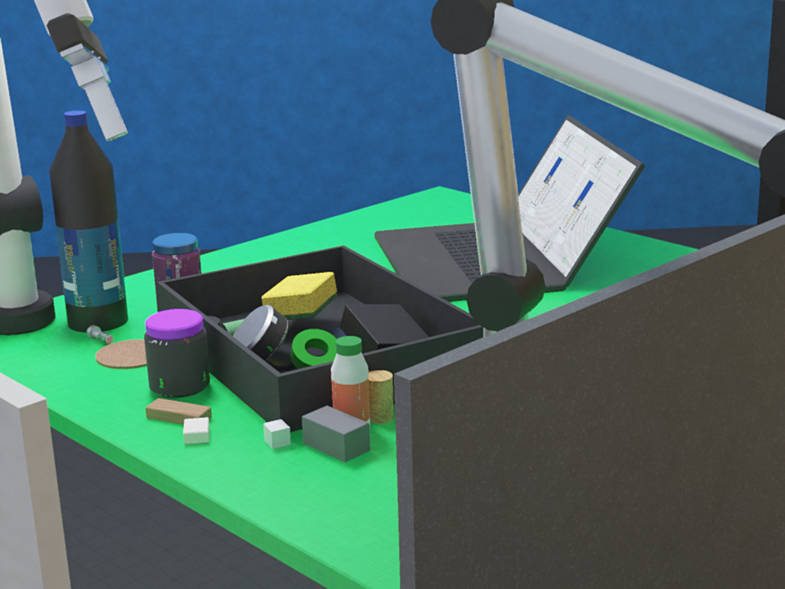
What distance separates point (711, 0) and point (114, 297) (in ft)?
11.804

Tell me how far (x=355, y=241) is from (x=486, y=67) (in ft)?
2.823

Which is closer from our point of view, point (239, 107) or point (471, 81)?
point (471, 81)

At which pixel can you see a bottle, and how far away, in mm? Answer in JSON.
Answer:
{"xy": [87, 230], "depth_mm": 1832}

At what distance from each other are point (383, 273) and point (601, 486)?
0.625 metres

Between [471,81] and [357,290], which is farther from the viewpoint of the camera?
[357,290]

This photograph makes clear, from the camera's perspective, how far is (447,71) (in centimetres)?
493.4

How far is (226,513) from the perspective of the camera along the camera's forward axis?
1398 millimetres

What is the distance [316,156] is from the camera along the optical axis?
16.442 ft

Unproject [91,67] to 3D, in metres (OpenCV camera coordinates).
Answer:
(-0.315, -0.238, 1.370)

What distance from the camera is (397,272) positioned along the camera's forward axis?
81.52 inches

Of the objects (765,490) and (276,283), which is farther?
(276,283)

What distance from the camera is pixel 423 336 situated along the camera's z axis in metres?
1.722

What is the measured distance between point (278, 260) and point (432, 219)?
1.640ft

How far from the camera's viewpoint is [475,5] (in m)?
1.389

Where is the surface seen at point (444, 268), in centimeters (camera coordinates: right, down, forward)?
(8.2, -4.1, 207.1)

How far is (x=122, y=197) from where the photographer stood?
16.453ft

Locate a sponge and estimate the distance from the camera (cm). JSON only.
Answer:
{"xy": [302, 295], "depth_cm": 177.9}

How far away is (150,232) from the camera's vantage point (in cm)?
507.0
